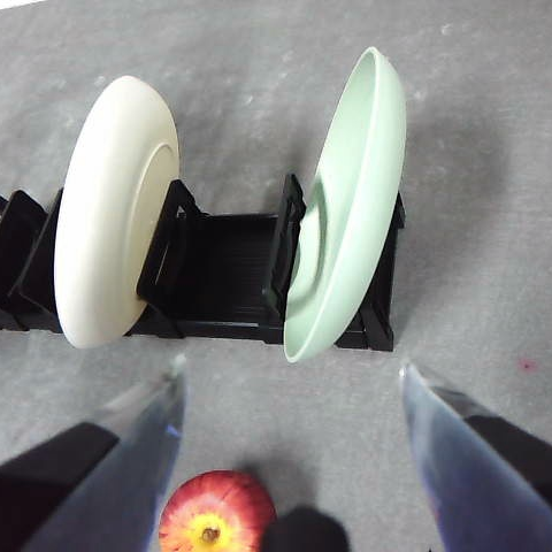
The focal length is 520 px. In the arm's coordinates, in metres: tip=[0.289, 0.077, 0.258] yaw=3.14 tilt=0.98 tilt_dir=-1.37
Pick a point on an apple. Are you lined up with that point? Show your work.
Apple: at (220, 511)
Where the gripper would land, going straight down: (406, 531)
Gap right in the image ≈ -0.098 m
Gap up in the image ≈ 0.007 m
Image right, in the arm's axes = (cos(yaw), sin(yaw)) = (cos(3.14), sin(3.14)) = (-1.000, 0.002)
Image up, in the arm's axes = (-sin(yaw), cos(yaw)) = (-0.002, -1.000)
Move = gap right × image right + gap up × image up = -0.098 × (-1.000, 0.002) + 0.007 × (-0.002, -1.000) = (0.098, -0.007) m
New position = tip + move = (0.289, 0.077) + (0.098, -0.007) = (0.387, 0.070) m
Length of the move = √(0.098² + (-0.007)²) = 0.098 m
Lined up (within 0.02 m)? 0.098 ≥ 0.02, so no
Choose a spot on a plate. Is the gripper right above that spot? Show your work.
Plate: at (124, 161)
Where the gripper would land, going straight down: (406, 531)
Gap right in the image ≈ -0.127 m
Gap up in the image ≈ 0.180 m
Image right, in the arm's axes = (cos(yaw), sin(yaw)) = (cos(3.14), sin(3.14)) = (-1.000, 0.002)
Image up, in the arm's axes = (-sin(yaw), cos(yaw)) = (-0.002, -1.000)
Move = gap right × image right + gap up × image up = -0.127 × (-1.000, 0.002) + 0.180 × (-0.002, -1.000) = (0.127, -0.180) m
New position = tip + move = (0.289, 0.077) + (0.127, -0.180) = (0.416, -0.103) m
Length of the move = √(0.127² + (-0.180)²) = 0.220 m
Lined up (within 0.02 m)? 0.220 ≥ 0.02, so no
